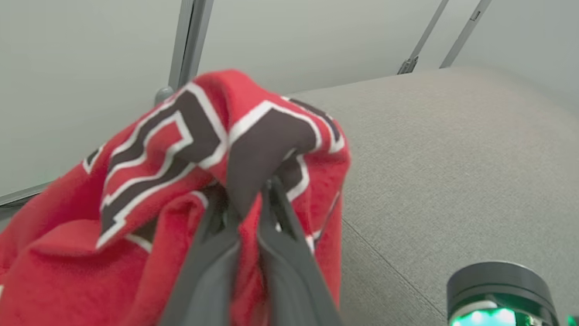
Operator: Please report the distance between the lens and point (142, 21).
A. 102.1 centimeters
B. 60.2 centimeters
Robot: B
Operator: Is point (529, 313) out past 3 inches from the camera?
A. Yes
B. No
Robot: A
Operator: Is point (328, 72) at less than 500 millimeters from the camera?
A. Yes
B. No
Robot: B
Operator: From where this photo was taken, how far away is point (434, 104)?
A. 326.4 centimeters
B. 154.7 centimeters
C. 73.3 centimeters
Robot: C
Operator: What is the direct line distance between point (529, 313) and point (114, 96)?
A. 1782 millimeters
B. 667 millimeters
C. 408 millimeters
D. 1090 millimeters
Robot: B
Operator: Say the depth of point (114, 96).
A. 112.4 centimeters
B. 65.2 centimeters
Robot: B
